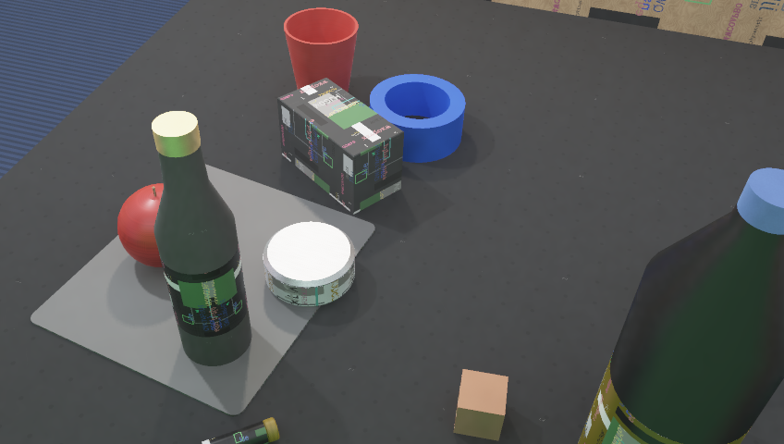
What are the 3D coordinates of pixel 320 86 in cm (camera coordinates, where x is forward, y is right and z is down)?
(82.2, -7.9, -14.9)

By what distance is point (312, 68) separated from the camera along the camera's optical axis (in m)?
0.880

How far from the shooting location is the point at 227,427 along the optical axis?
1.965 ft

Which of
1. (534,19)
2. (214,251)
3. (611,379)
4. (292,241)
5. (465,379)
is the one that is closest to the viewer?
(611,379)

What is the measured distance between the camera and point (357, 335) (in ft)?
2.203

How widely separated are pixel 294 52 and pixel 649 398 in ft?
1.974

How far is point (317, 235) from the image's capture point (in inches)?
27.94

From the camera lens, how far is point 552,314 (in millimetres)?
697

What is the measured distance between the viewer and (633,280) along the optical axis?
2.402 ft

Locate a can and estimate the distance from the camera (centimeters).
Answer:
(309, 264), 68.2 centimeters

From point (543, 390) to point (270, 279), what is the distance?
261mm

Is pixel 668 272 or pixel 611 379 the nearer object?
pixel 668 272

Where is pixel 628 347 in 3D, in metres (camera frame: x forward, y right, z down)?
(0.430, 0.136, 0.072)

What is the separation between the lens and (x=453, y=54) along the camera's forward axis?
1.033m

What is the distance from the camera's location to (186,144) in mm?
500

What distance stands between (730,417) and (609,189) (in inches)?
17.83

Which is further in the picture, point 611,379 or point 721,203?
point 721,203

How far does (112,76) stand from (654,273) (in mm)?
780

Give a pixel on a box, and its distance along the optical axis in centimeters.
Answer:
(341, 143), 74.8 centimeters
